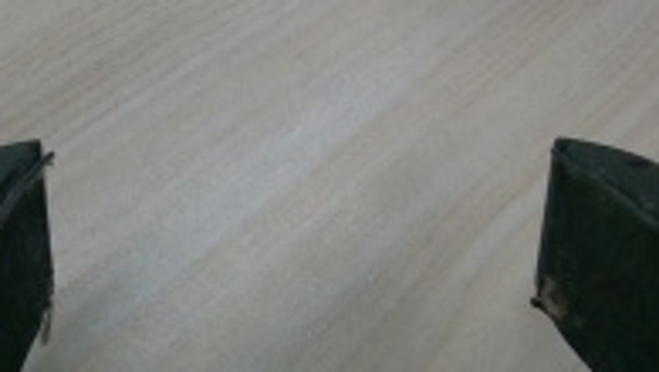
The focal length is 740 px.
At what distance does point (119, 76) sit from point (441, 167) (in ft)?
0.206

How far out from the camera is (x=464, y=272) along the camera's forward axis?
13.2cm

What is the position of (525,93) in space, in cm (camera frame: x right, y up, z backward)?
(3.9, 1.9, -15.4)

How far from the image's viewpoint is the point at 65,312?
112mm

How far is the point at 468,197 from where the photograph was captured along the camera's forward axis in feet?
0.456

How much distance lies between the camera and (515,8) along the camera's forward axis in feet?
0.541

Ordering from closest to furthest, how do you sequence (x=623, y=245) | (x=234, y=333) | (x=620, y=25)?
(x=623, y=245)
(x=234, y=333)
(x=620, y=25)

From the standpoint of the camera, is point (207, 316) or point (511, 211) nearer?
point (207, 316)

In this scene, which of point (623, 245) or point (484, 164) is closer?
point (623, 245)

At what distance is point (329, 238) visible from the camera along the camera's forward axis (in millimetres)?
129

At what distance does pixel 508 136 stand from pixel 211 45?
6.1 cm

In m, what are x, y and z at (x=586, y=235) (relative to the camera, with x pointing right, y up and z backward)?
(0.029, -0.005, -0.089)

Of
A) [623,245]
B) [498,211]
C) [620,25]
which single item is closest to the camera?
[623,245]

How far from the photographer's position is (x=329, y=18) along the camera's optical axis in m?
0.152

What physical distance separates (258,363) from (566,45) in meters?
0.096

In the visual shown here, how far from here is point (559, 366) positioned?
0.127 metres

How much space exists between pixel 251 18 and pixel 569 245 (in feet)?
0.270

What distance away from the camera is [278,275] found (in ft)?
0.405

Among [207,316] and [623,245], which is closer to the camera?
[623,245]

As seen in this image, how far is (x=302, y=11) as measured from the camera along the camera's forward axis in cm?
15.1

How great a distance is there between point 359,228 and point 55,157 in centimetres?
5.5

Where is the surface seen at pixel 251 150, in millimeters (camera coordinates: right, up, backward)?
(-14, 7, -134)

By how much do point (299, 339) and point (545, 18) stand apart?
9.3cm
